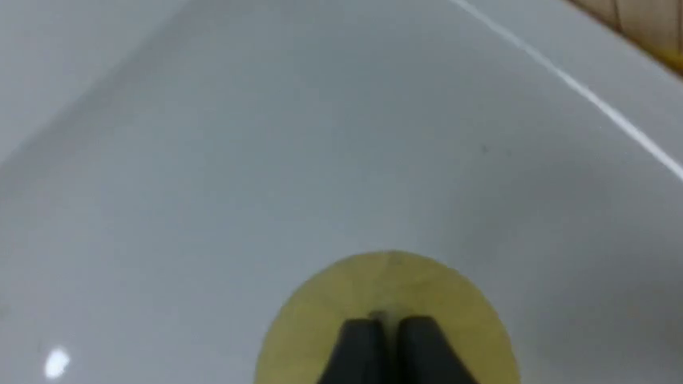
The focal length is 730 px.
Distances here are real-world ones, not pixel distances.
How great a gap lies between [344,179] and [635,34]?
3.81 inches

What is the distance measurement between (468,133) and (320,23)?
0.247 ft

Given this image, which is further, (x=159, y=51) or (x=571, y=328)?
(x=159, y=51)

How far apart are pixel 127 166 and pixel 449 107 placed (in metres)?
0.123

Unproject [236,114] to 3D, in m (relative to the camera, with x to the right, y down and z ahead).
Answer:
(-0.038, -0.028, 0.264)

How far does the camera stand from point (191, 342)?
0.764 ft

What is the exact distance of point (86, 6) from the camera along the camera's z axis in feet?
1.089

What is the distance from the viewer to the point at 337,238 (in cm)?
22.8

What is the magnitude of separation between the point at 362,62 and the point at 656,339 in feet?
0.426

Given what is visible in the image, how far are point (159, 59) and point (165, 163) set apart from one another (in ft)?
0.167

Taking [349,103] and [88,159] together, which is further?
[88,159]

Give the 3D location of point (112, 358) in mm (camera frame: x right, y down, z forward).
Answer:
(-75, 55, 242)

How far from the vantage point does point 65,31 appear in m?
0.330

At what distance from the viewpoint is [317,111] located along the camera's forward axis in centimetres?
25.1

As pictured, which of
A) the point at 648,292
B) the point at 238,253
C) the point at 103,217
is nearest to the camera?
the point at 648,292

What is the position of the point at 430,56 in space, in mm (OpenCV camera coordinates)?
(30, -45, 240)

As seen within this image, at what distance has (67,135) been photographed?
0.297 meters

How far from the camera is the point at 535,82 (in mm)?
217

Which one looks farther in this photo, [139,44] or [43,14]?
[43,14]

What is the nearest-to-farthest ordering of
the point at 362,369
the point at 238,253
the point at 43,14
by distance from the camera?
the point at 362,369, the point at 238,253, the point at 43,14

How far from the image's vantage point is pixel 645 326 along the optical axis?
18.2 cm

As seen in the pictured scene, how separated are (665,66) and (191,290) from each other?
6.28 inches

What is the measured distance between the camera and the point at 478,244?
20.9cm
